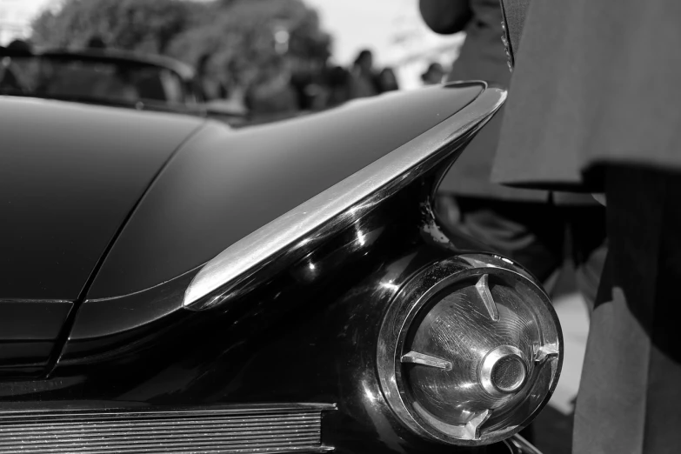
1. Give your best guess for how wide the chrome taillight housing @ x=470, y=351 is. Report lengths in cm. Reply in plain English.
Something like 18.3 centimetres.
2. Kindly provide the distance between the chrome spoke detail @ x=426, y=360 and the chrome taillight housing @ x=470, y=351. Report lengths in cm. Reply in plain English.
It comes to 4.1 centimetres.
